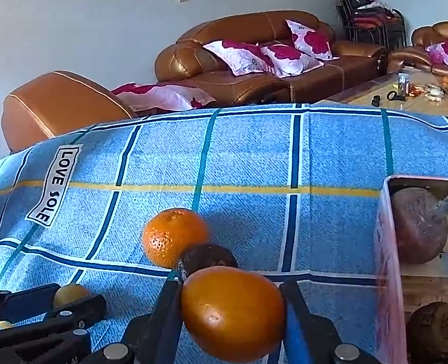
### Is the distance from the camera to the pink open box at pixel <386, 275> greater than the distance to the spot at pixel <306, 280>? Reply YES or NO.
NO

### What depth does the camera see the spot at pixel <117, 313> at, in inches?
About 7.5 in

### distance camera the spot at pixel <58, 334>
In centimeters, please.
About 13.0 cm

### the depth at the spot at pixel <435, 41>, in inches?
About 108.8 in

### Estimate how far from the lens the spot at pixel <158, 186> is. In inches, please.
About 10.9 in

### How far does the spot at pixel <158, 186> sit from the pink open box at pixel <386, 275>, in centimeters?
About 19.8 cm

